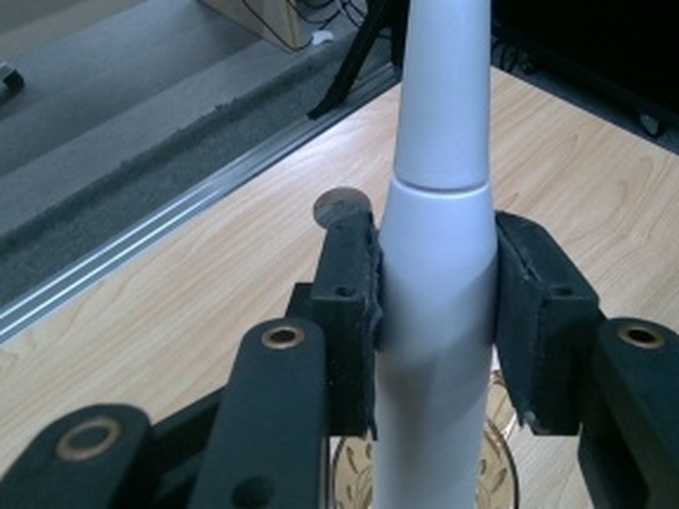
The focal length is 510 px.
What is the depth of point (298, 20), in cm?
172.5
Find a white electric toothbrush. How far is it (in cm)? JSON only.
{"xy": [437, 229], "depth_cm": 8.7}
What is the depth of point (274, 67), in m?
1.577
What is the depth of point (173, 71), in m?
1.576
